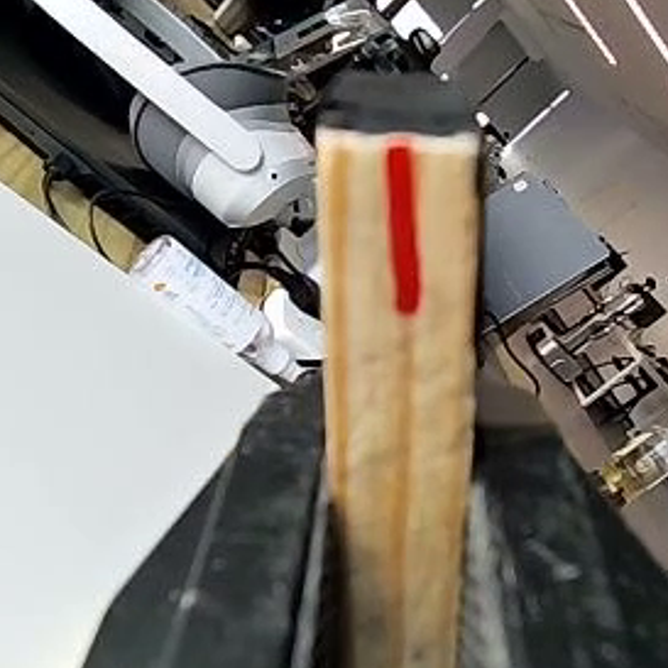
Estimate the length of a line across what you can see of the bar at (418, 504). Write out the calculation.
True size ≈ 1.3 cm
Endpoints: (332, 507), (469, 503)
Size in the image = √((469 - 332)² + (507 - 503)²) = 137 px
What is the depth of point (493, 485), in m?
0.068
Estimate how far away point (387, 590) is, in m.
0.073
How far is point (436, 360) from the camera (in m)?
0.064
